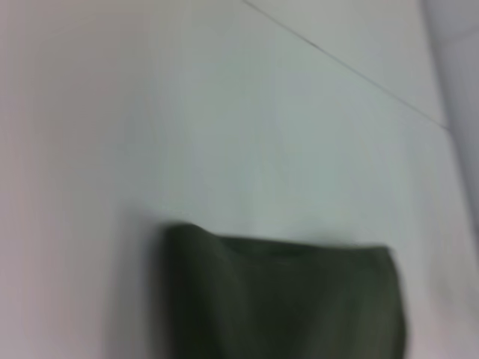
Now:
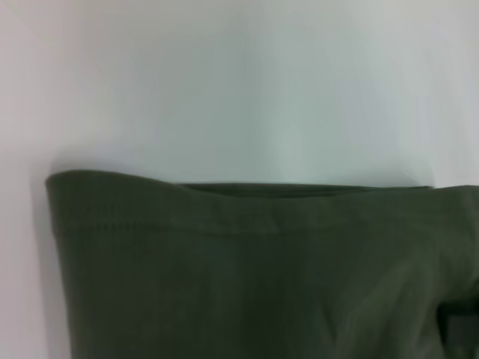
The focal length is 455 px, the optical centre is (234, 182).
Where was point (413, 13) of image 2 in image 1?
[349, 126]
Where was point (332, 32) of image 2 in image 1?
[299, 142]
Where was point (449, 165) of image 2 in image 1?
[375, 231]
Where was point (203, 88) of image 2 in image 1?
[228, 179]
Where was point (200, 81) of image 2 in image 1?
[226, 175]
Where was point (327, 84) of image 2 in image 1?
[296, 175]
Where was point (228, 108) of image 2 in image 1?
[241, 192]
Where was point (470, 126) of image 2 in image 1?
[390, 204]
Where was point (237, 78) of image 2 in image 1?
[246, 173]
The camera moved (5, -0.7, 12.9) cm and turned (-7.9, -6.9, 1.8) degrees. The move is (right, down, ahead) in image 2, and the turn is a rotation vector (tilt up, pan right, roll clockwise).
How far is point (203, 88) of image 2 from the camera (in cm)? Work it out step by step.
Match in image 1: (228, 179)
Lens distortion: small
Corrected for the turn = (228, 179) rotated by (7.9, 6.9, -1.8) degrees = (282, 115)
Shift in x = 282 - 203 = 79 px
Pixels from centre = 282 - 234 = 48 px
Depth = (focal length * move right - pixels from centre * move ahead) / shift = (455 * 5 - 48 * 12.9) / 79 = (2275 - 619.2) / 79 = 1655.8 / 79 = 21.0 cm
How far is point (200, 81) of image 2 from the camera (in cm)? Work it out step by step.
Match in image 1: (226, 175)
Lens distortion: small
Corrected for the turn = (226, 175) rotated by (7.9, 6.9, -1.8) degrees = (280, 111)
Shift in x = 280 - 200 = 80 px
Pixels from centre = 280 - 234 = 46 px
Depth = (focal length * move right - pixels from centre * move ahead) / shift = (455 * 5 - 46 * 12.9) / 80 = (2275 - 593.4) / 80 = 1681.6 / 80 = 21.0 cm
